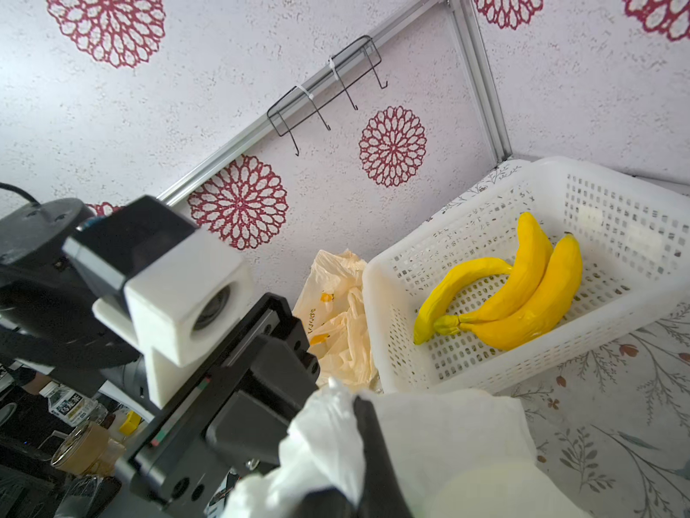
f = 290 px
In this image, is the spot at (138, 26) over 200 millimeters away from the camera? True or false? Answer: true
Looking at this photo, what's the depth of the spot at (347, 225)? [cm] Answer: roughly 74 centimeters
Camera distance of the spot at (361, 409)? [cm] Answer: roughly 9 centimeters
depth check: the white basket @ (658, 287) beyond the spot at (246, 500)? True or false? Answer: true
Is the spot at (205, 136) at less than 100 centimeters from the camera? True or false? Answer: true
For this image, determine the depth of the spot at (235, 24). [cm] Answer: roughly 52 centimeters
